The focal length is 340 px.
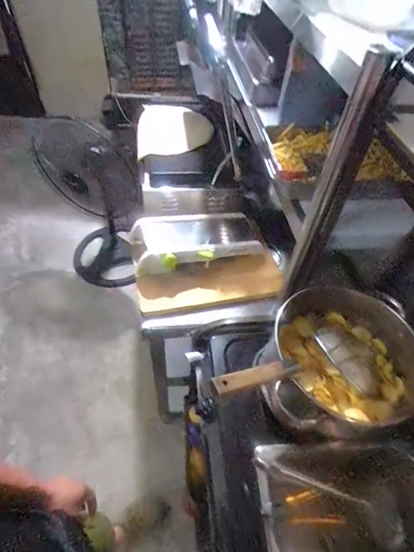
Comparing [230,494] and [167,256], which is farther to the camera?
[167,256]

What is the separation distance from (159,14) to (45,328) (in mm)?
1632

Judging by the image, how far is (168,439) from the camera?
1.336m

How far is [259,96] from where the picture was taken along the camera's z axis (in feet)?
3.397

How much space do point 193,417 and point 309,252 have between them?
23.25 inches

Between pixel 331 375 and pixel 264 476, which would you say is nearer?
pixel 264 476

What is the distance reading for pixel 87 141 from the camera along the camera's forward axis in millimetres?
1608

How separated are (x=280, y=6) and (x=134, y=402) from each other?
1.473 m

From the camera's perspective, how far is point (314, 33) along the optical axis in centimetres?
63.9

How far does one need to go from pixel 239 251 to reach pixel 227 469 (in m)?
0.541

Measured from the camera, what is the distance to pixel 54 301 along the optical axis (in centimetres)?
192.5

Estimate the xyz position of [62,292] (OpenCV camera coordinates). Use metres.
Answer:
(-0.841, 0.098, 1.955)

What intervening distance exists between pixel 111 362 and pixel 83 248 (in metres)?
0.882

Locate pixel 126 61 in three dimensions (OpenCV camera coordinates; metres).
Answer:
(-0.362, -0.960, 1.508)

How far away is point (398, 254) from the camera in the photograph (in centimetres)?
68.7

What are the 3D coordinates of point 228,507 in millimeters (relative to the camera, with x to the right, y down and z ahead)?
(46, 497, 722)

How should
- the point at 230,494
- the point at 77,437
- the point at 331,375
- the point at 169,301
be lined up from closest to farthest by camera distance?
the point at 331,375, the point at 230,494, the point at 169,301, the point at 77,437

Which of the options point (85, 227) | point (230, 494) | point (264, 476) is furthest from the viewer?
point (85, 227)

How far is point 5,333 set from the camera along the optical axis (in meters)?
1.811

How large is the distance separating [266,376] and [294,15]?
83.0 centimetres

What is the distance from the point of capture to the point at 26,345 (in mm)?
1783

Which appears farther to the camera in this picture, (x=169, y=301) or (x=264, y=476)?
(x=169, y=301)

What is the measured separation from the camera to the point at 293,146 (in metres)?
0.809
